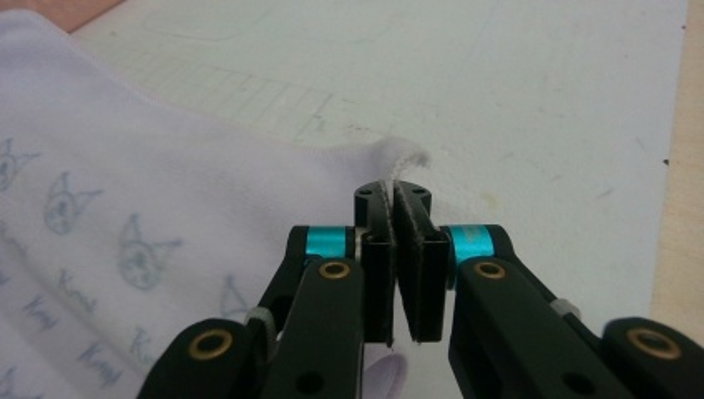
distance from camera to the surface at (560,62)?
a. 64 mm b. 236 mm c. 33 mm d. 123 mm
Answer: b.
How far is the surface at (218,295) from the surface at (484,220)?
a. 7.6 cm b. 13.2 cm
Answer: b.
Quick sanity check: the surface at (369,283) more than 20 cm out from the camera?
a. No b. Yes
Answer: a.
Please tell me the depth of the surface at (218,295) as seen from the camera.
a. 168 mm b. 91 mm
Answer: a.
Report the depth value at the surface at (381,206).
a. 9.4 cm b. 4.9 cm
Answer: a.
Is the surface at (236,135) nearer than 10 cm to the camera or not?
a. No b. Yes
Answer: a.
